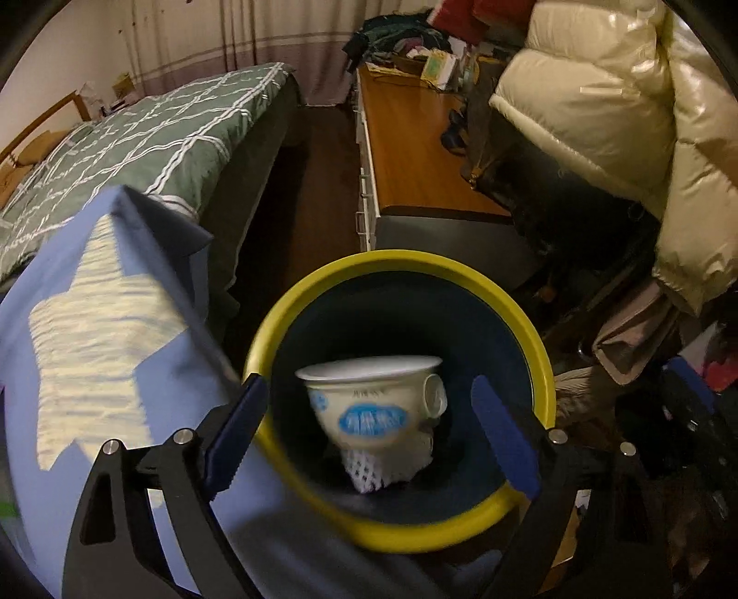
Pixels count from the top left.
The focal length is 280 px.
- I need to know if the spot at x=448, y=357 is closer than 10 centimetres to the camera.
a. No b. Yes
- a.
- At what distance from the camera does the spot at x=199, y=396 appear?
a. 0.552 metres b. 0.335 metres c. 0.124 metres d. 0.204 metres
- c.
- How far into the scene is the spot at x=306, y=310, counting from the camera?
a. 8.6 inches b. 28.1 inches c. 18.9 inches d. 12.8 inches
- a.
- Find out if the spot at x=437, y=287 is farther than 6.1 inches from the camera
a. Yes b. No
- a.
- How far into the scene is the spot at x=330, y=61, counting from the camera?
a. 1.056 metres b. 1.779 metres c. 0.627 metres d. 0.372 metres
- b.
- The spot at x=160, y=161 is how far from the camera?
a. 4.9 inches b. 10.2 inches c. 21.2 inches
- c.
